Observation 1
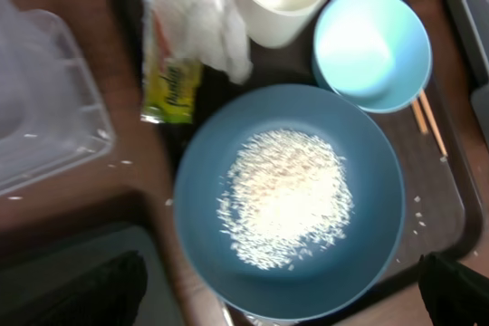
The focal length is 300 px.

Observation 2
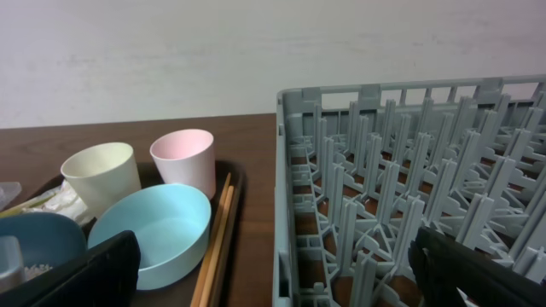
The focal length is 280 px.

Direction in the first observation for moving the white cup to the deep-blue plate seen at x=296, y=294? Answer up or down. Down
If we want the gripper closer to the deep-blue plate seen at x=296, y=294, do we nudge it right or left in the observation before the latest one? Right
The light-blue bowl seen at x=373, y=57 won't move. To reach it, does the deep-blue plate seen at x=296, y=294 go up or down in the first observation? Up
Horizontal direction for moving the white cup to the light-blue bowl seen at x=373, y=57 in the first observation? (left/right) Right
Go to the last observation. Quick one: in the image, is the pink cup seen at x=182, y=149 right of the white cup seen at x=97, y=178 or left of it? Right
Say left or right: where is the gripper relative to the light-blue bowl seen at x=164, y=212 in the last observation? Right
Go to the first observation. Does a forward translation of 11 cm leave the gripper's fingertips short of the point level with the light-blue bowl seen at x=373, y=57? Yep
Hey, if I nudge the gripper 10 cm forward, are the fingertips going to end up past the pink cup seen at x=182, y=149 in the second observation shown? Nope
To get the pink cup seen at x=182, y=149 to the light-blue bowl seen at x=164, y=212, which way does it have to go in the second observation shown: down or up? Down
